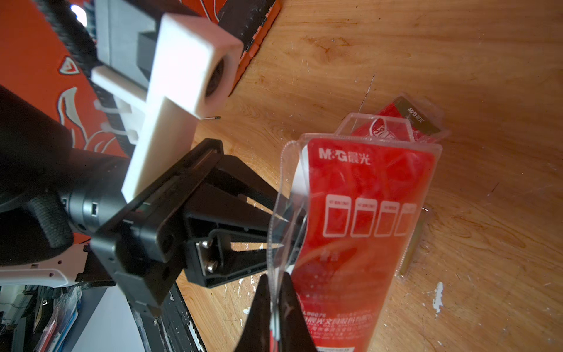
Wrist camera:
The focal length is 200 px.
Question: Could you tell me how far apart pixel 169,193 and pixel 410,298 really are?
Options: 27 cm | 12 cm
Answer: 27 cm

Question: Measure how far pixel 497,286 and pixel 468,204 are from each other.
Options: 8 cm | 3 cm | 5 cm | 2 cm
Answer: 8 cm

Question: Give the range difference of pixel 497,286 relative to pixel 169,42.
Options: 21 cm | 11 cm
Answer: 11 cm

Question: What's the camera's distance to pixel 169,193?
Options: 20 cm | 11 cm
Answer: 11 cm

